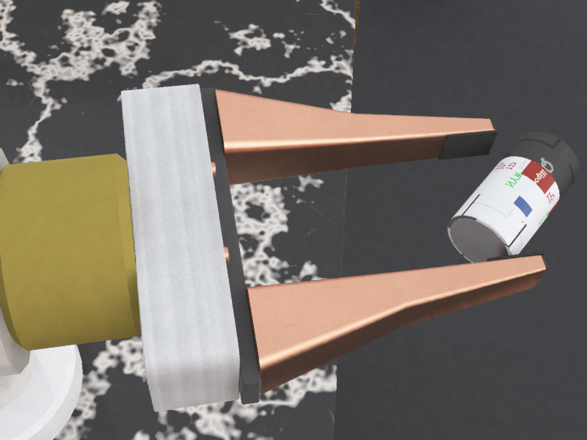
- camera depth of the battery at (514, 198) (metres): 0.29
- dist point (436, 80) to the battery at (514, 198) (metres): 1.83
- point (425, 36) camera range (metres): 2.16
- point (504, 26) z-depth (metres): 2.19
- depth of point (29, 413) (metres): 0.56
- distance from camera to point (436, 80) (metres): 2.07
